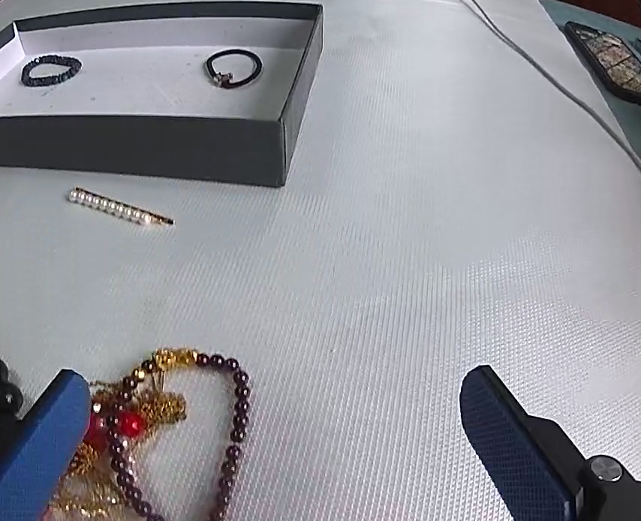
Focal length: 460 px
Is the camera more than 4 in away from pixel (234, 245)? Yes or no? yes
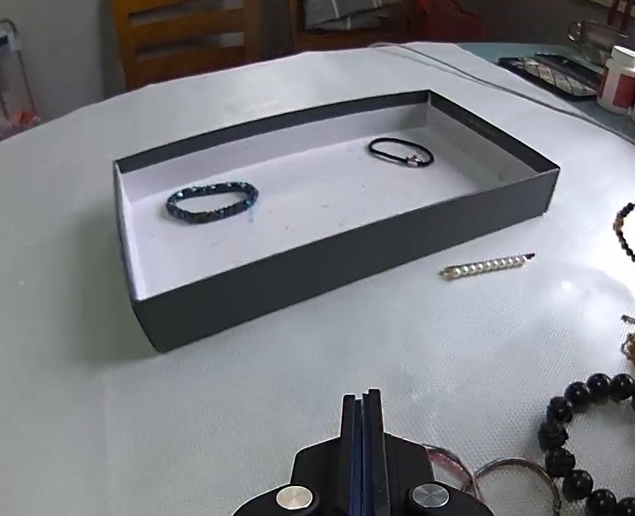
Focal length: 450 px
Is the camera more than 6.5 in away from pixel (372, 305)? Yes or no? yes
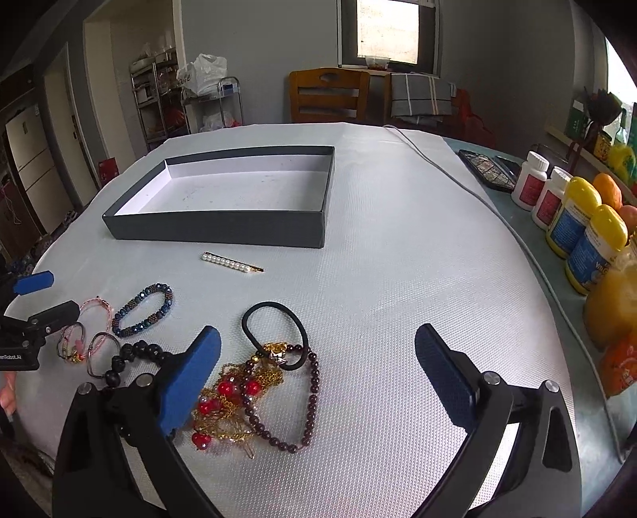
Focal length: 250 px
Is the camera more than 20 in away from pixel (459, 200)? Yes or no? no
